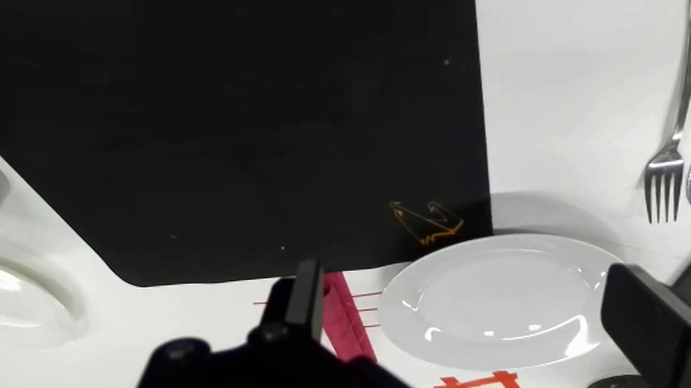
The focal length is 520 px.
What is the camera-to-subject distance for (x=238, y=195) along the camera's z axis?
0.43 metres

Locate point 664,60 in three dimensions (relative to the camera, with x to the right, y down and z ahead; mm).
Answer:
(196, -82, 315)

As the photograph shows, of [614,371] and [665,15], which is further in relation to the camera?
[614,371]

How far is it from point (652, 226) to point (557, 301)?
0.397 ft

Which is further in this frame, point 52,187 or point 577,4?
point 52,187

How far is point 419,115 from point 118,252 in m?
0.32

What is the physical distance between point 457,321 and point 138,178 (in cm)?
34.5

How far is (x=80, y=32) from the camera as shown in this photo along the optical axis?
332mm

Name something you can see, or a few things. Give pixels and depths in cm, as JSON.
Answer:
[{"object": "fork", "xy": [665, 160], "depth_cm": 36.2}]

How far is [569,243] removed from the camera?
1.374 feet

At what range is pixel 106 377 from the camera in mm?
719

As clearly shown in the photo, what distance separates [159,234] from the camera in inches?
18.52

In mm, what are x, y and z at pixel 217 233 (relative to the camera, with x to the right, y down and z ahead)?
(-115, 36, 464)

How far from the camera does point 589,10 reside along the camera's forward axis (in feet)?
0.97

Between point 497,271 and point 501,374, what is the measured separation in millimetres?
235

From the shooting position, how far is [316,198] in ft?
1.38

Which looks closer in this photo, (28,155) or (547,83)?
(547,83)

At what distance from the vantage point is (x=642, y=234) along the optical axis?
1.398 feet
